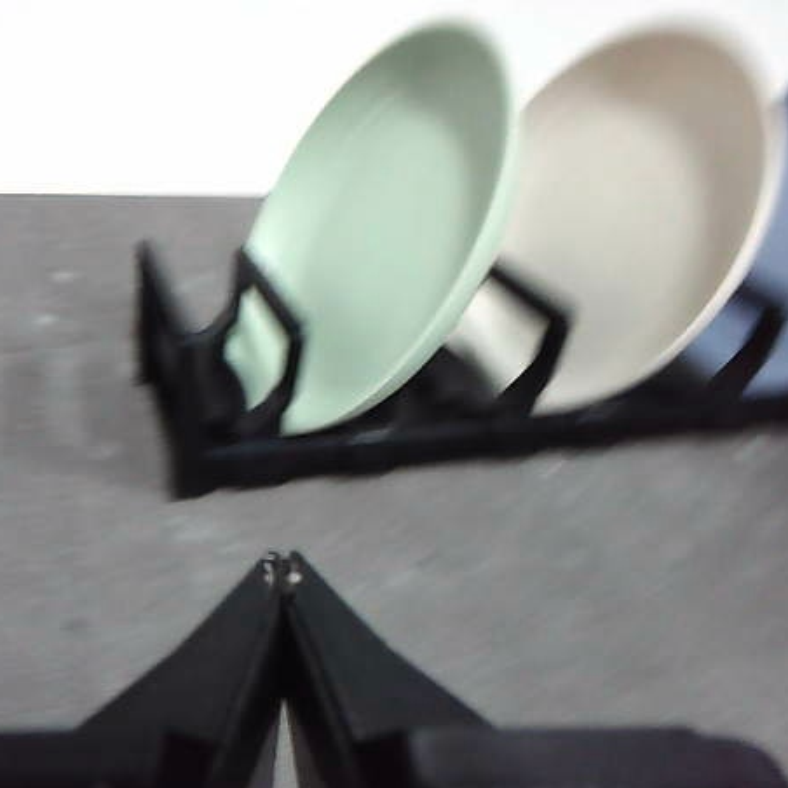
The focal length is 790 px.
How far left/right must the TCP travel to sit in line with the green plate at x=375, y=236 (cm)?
4.7 centimeters to the right

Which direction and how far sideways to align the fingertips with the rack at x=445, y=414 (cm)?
8.6 centimeters to the right

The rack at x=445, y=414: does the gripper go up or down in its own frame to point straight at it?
Down

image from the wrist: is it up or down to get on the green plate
Up

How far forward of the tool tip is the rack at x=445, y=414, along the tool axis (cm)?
About 29.0 centimeters

